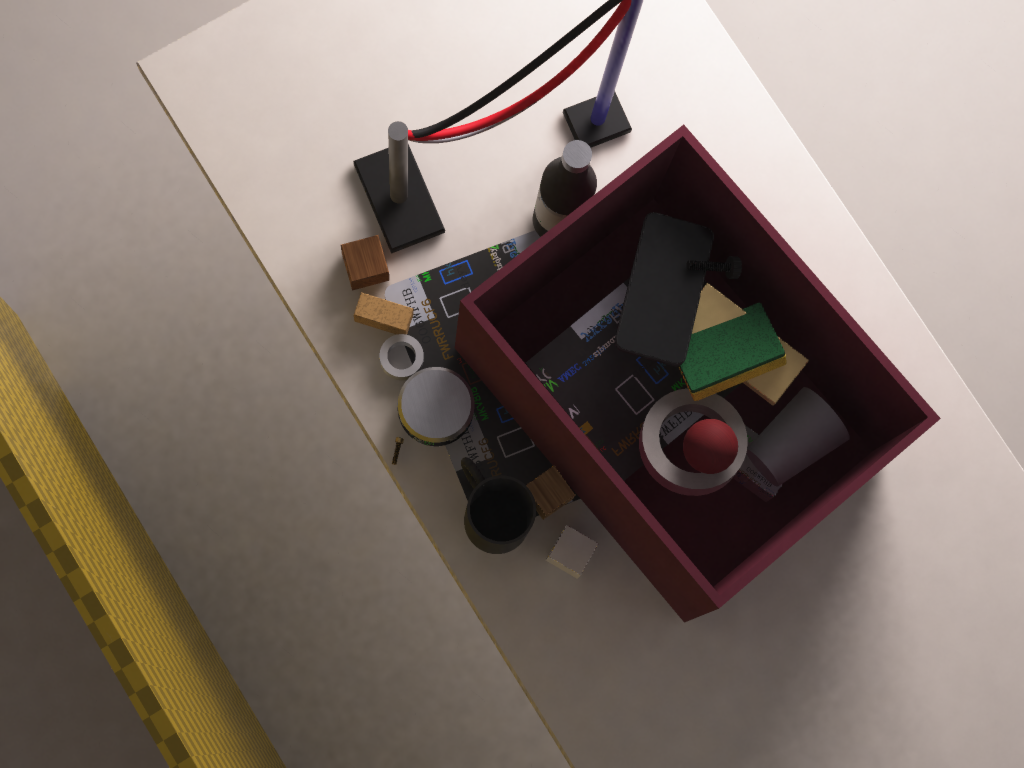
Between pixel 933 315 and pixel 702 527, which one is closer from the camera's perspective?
pixel 702 527

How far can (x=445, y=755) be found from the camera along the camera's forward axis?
2.499 meters

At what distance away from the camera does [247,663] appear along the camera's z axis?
2.508 m

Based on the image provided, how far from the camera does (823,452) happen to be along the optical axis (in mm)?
1876

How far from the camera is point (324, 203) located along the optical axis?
199.6cm

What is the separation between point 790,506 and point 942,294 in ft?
2.788

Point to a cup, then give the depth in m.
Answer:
(797, 438), 1.861 m

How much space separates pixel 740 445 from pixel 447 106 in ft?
1.770

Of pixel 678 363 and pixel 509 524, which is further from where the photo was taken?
pixel 509 524

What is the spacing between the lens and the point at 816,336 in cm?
187.3

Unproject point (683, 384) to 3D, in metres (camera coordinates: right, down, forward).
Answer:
(0.183, 0.001, 1.863)

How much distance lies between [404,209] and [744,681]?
652 mm

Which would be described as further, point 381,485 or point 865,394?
point 381,485

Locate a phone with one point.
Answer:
[663,290]

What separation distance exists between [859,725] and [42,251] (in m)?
1.410

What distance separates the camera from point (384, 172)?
1.992 m

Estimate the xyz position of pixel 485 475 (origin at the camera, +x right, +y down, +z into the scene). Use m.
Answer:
(-0.030, 0.102, 1.944)

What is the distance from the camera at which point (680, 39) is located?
2061 mm

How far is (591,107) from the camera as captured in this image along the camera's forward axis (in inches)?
79.61
